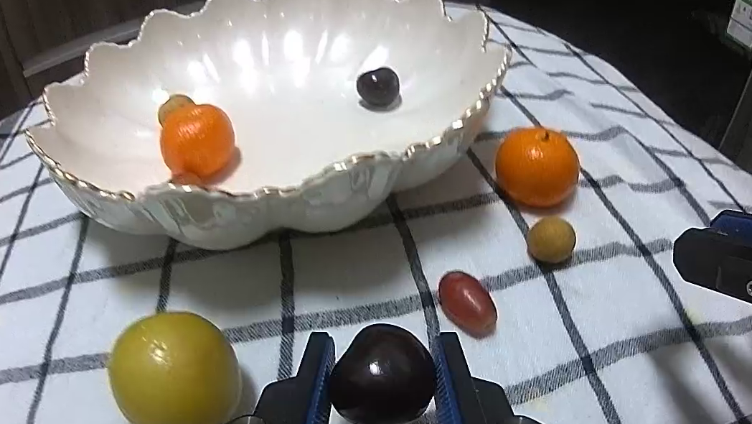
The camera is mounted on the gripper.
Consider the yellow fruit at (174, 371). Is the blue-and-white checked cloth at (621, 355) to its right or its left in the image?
right
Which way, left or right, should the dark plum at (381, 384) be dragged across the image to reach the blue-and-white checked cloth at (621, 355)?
right
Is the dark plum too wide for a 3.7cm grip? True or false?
false
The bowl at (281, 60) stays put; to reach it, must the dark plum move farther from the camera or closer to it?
farther
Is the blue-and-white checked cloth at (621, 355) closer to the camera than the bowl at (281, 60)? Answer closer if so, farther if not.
closer
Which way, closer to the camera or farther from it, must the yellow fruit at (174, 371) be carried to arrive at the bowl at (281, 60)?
farther
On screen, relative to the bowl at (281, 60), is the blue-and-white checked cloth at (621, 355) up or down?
down
